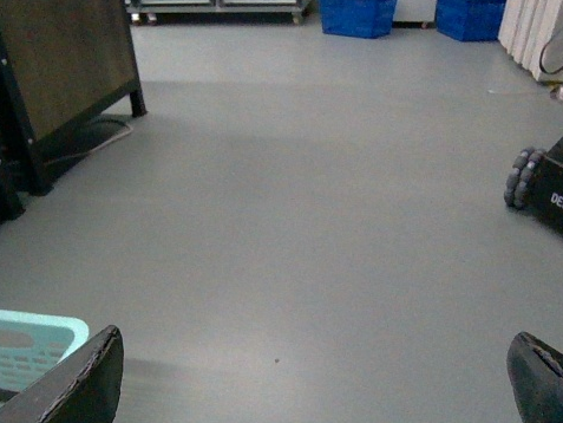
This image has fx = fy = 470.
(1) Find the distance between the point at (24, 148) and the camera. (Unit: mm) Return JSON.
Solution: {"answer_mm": 1277}
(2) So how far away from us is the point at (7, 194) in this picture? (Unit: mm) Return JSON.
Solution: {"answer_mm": 1199}
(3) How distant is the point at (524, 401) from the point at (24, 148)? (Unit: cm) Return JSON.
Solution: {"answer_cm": 141.8}
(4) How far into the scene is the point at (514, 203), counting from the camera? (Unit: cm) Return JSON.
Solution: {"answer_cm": 119.2}
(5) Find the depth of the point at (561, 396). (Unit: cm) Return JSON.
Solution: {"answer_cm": 8.1}
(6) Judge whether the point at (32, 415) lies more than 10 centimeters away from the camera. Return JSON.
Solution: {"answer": false}
